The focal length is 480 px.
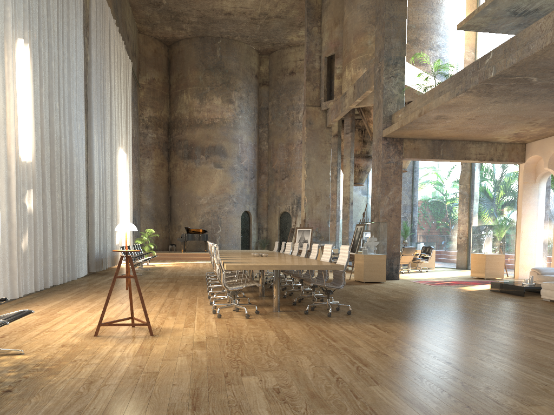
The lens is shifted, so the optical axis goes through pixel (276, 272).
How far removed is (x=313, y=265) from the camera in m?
6.40

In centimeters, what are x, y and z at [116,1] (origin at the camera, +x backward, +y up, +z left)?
(-1808, 1027, 610)

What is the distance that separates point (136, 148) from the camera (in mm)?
23629

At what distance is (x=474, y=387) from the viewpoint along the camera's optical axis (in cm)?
362

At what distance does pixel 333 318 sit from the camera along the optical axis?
264 inches

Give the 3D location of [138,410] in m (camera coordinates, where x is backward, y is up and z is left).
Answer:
(-3.05, -0.90, 0.89)

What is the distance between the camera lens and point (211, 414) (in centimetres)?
300

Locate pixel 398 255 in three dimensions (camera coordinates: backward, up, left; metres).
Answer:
(-13.07, 0.45, -3.34)

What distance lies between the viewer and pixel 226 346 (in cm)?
490

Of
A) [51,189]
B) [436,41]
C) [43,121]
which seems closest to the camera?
[43,121]

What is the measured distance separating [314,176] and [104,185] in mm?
8457

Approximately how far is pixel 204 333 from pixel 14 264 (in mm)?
4136

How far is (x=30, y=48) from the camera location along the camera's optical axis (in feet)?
27.8

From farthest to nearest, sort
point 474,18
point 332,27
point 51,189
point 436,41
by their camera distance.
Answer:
point 332,27
point 436,41
point 474,18
point 51,189

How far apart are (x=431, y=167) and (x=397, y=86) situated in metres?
27.7

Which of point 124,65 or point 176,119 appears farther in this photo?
point 176,119

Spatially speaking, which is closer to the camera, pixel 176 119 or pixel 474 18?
pixel 474 18

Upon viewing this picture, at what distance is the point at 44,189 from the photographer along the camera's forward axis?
9191 millimetres

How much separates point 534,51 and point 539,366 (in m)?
5.06

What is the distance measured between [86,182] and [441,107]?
31.0ft

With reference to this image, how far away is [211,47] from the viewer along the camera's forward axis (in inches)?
977

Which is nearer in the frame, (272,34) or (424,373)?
(424,373)

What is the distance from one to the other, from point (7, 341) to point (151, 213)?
21.2m
